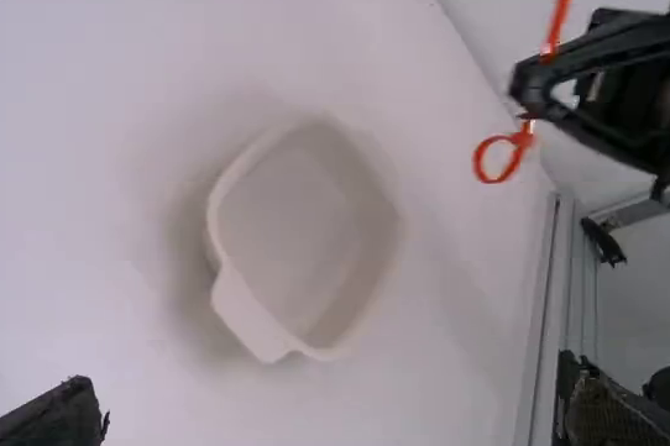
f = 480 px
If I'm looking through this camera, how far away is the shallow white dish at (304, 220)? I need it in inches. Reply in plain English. Estimated at 15.3 inches.
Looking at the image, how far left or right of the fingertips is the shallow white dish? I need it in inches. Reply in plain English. My estimate is 0.9 inches left.
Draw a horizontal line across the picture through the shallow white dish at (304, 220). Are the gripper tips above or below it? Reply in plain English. In the picture, the gripper tips are below the shallow white dish at (304, 220).
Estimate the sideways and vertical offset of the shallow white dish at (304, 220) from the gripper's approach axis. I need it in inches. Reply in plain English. Move 0.9 inches left and 3.7 inches down.
